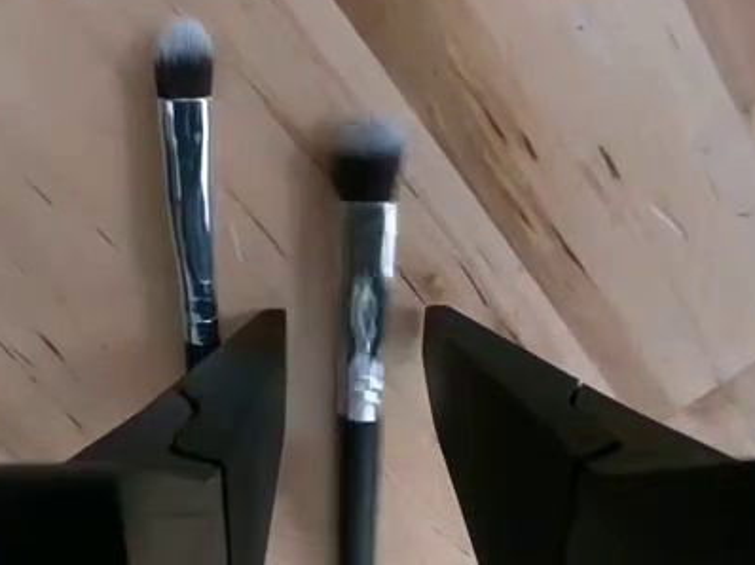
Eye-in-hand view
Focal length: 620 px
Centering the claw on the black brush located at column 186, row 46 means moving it 28 mm left and 48 mm up.
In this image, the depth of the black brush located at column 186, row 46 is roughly 88 mm.
